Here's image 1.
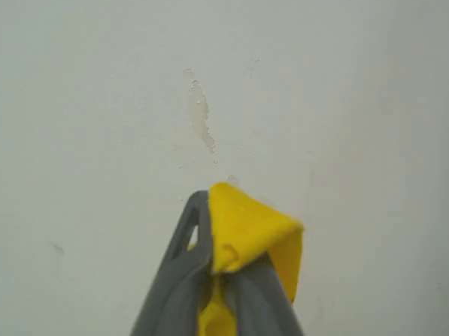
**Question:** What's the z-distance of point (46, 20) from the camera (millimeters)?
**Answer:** 309 mm.

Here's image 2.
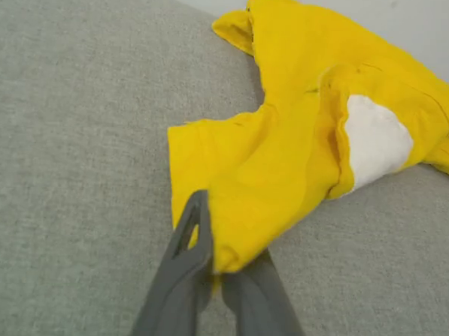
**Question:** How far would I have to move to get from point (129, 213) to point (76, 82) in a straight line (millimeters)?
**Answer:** 77 mm.

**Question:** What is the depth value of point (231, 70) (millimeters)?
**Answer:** 246 mm.

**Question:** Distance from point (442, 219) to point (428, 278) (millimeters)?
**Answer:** 56 mm.

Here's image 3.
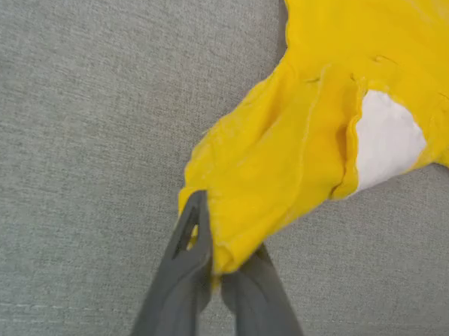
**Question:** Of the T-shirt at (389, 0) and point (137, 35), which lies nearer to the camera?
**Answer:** Point (137, 35).

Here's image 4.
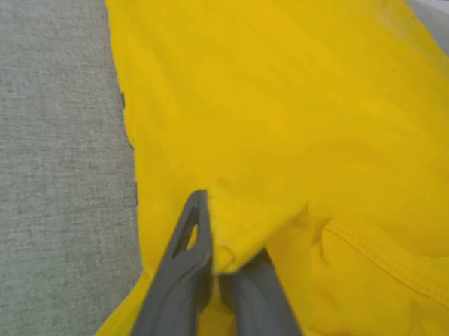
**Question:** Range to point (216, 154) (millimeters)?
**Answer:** 157 mm.

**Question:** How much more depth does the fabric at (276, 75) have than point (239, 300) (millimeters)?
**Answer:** 134 mm.

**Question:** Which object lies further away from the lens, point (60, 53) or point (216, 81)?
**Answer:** Point (216, 81).

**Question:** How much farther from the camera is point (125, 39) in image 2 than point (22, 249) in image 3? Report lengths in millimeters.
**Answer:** 78 mm.

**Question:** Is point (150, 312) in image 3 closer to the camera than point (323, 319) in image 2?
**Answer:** Yes.

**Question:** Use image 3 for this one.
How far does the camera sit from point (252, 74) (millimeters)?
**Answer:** 196 mm.

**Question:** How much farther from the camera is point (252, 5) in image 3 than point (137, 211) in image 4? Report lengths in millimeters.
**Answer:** 71 mm.

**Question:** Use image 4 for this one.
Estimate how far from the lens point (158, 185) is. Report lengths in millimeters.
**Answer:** 140 mm.

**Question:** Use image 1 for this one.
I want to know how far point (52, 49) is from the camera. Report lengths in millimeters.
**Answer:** 311 mm.

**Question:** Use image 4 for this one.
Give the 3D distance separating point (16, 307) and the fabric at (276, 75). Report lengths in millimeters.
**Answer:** 160 mm.

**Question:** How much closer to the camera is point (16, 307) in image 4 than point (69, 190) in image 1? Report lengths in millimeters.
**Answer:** 211 mm.

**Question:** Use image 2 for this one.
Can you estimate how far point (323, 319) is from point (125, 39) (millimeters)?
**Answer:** 183 mm.

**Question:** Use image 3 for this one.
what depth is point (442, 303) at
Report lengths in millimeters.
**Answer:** 268 mm.

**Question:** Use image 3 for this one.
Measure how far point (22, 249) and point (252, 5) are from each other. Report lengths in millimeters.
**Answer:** 166 mm.

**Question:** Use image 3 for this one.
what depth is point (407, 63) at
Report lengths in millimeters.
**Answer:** 253 mm.

